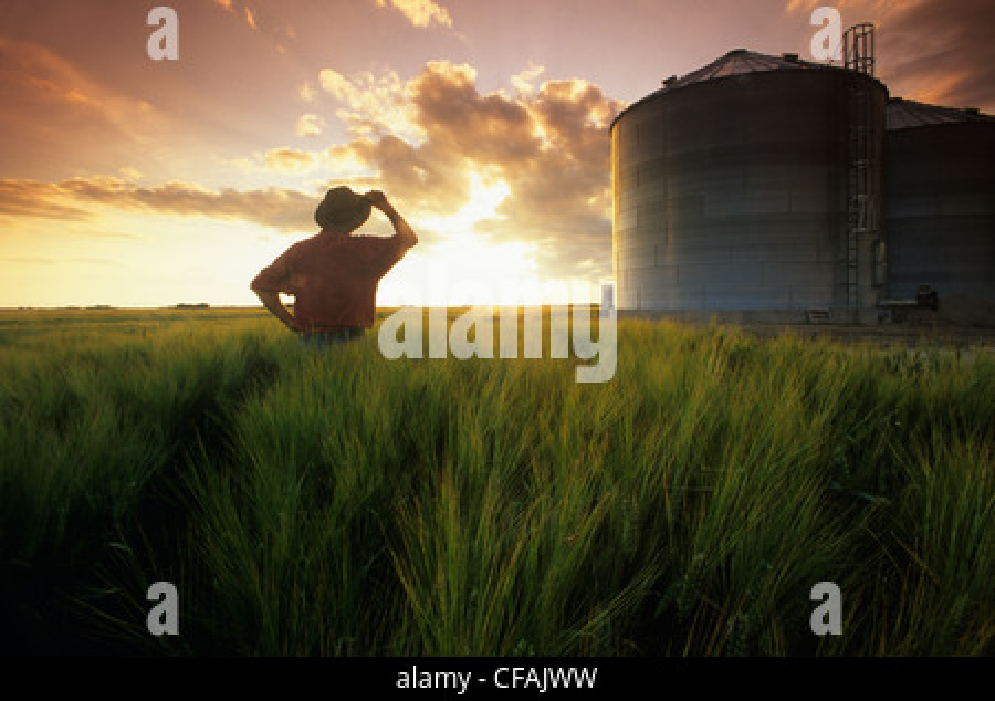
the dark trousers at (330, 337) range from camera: 295.2cm
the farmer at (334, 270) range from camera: 289.8cm
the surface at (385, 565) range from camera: 108.0cm
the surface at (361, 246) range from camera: 294.5cm
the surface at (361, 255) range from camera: 295.2cm
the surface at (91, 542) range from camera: 114.9cm
